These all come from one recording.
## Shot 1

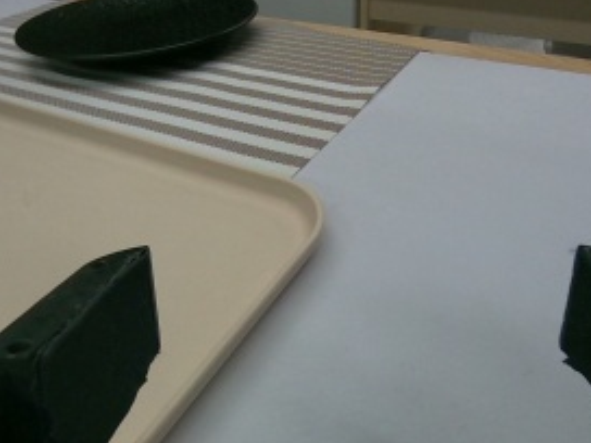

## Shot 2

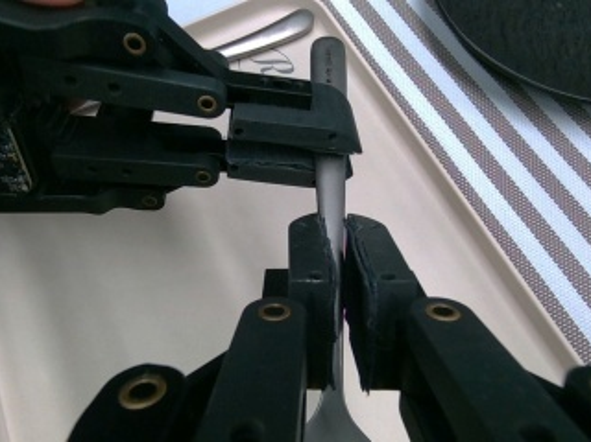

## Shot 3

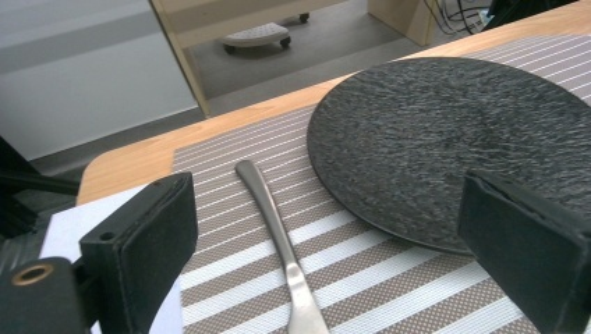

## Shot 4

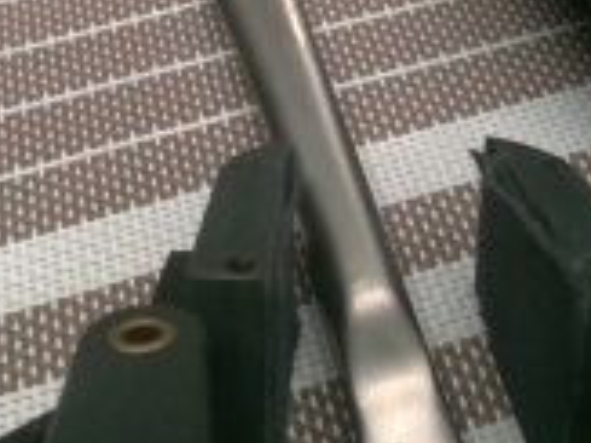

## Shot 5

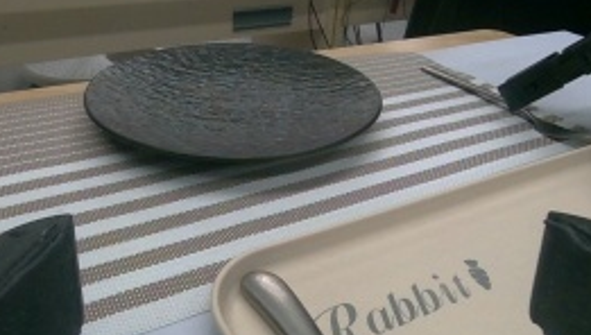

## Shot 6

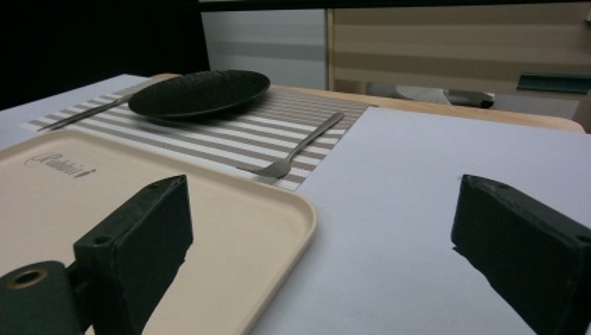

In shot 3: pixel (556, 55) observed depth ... 30.4 cm
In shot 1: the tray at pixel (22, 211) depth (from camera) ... 23.9 cm
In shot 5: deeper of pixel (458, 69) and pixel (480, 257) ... Pixel (458, 69)
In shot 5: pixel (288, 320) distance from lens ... 19.0 cm
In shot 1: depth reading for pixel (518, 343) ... 16.2 cm
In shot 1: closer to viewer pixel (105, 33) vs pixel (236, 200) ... Pixel (236, 200)
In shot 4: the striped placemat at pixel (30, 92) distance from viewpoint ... 13.0 cm
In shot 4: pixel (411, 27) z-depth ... 13.1 cm
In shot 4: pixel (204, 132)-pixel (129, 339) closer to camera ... Pixel (129, 339)
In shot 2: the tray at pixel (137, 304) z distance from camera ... 20.9 cm
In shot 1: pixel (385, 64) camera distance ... 37.0 cm
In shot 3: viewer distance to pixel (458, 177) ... 21.2 cm
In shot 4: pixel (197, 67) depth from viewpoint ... 13.0 cm
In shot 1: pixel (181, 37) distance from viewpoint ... 42.5 cm
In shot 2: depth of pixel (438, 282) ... 20.6 cm
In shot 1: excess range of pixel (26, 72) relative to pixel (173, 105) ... 6.7 cm
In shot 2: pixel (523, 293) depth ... 19.5 cm
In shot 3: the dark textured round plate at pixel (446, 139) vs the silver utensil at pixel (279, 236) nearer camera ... The silver utensil
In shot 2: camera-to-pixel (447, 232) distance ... 21.4 cm
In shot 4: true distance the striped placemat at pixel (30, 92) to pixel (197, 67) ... 2.8 cm
